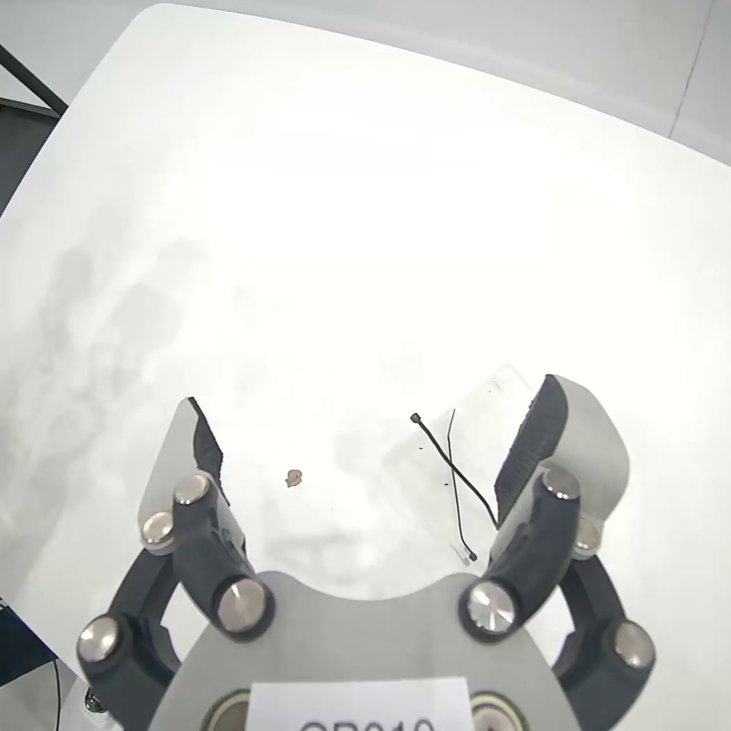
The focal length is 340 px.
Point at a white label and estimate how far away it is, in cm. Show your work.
Location: (362, 706)
Opposite edges: (249, 703), (469, 703)
Size in the image = 469 - 249 = 220 px
Physical size: about 3.2 cm
Depth = focal length * physical size / size in the image = 340 * 3.2 / 220 = 4.9 cm
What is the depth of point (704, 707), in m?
0.18
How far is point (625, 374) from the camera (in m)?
0.22
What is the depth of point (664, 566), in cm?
19.8
